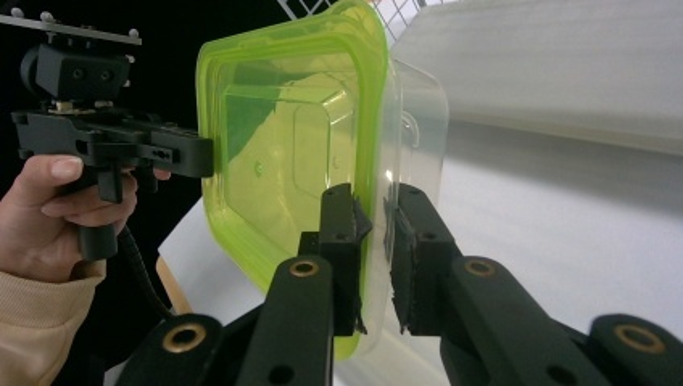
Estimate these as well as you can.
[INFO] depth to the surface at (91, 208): 24.4 cm
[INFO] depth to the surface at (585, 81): 24.3 cm
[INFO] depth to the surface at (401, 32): 41.5 cm
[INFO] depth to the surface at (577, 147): 23.3 cm
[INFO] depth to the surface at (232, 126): 22.9 cm
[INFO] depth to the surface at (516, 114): 26.6 cm
